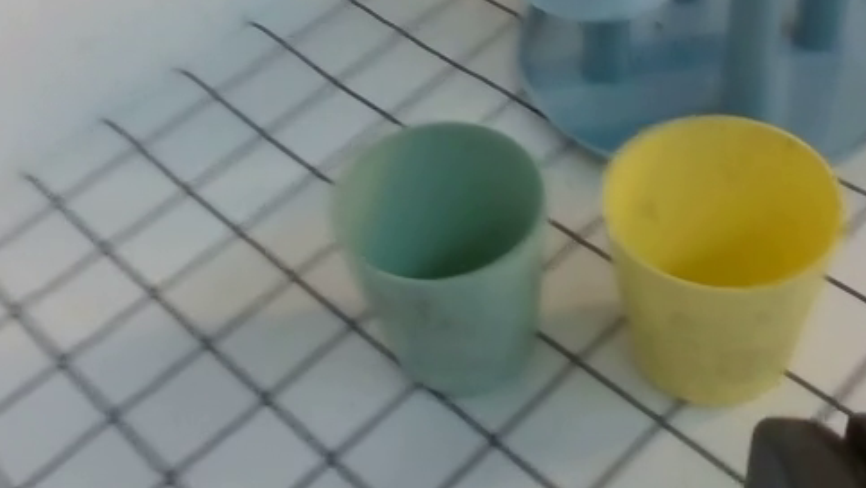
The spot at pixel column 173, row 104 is 0.0 centimetres above the table.
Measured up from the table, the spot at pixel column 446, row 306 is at 8.1 centimetres.
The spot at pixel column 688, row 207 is 7.1 centimetres above the table.
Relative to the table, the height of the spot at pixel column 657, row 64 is 0.0 centimetres.
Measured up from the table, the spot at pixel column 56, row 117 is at 2.3 centimetres.
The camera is 37.9 centimetres above the table.
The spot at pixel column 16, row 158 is 1.6 centimetres above the table.
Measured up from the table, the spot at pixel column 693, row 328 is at 6.3 centimetres.
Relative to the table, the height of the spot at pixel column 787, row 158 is 9.8 centimetres.
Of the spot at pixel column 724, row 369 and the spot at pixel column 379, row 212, the spot at pixel column 724, row 369 is lower.
